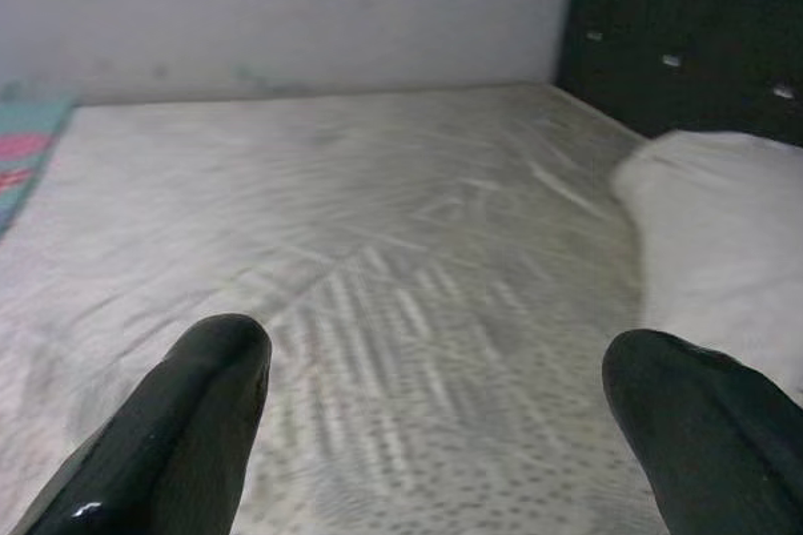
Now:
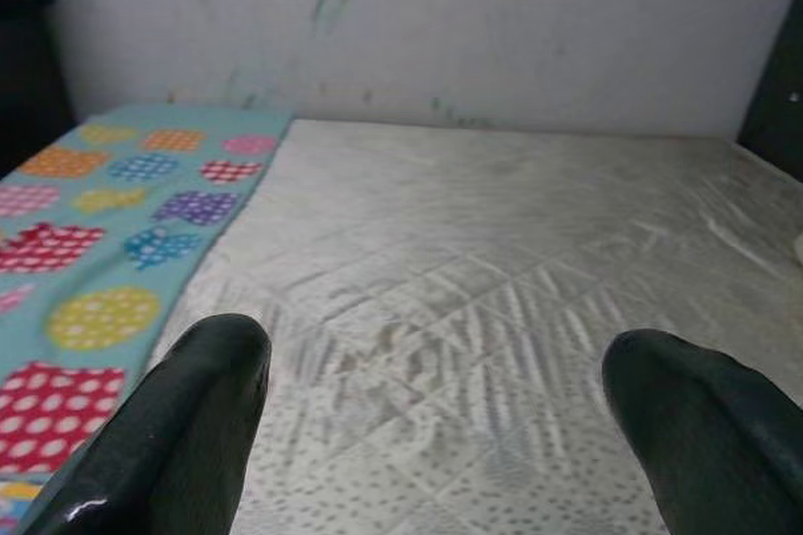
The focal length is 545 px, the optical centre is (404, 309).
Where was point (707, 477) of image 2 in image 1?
on the gripper
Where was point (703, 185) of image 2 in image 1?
[527, 131]
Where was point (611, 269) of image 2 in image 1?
[443, 236]
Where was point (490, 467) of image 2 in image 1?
[323, 504]
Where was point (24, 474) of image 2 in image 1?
out of view
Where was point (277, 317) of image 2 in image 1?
[53, 366]
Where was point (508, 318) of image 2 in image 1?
[335, 313]
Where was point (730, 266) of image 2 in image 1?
[558, 214]
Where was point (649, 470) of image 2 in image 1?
on the gripper
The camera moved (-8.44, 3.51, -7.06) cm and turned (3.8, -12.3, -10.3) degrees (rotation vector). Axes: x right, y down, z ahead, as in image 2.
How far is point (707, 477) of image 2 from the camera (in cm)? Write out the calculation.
Match in image 1: it moves with the camera, so can't triangulate
Estimated depth ≈ 7.4 cm
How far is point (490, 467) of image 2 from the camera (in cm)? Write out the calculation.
Match in image 1: (323, 504)
Lens distortion: small
With the camera's turn undone = (323, 504) rotated by (-3.8, 12.3, 10.3) degrees = (402, 535)
Parallax in x = 402 − 490 = -88 px
Pixels from centre = 402 − 404 = -2 px
Depth = (focal length × move right − pixels from centre × move ahead) / parallax = (545 × (-8.44) − (-2) × (-7.06)) / (-88) = (-4599.8 − 14.12) / (-88) = -4613.92 / (-88) = 52.4 cm
